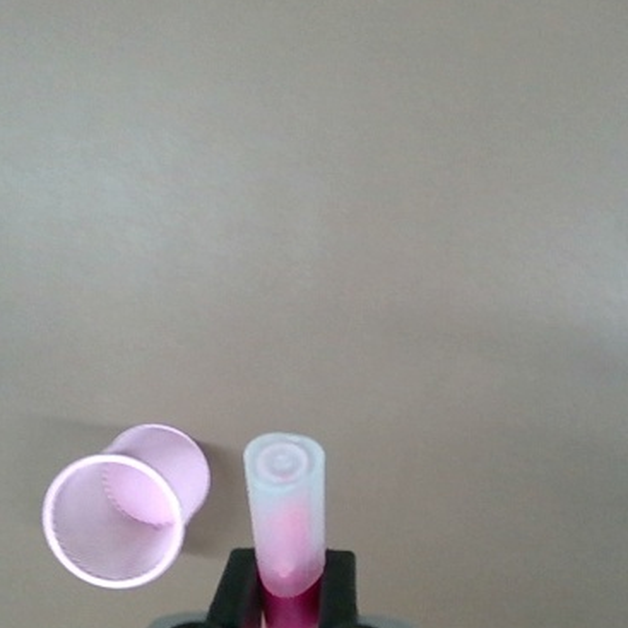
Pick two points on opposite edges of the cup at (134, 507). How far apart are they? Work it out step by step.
Actual span ≈ 12.2 cm
Opposite edges: (55, 555), (206, 465)
Apparent span = √((206 − 55)² + (555 − 465)²) = 176 px
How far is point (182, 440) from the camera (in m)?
0.503
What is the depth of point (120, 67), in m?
0.476
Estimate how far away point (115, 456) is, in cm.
41.9
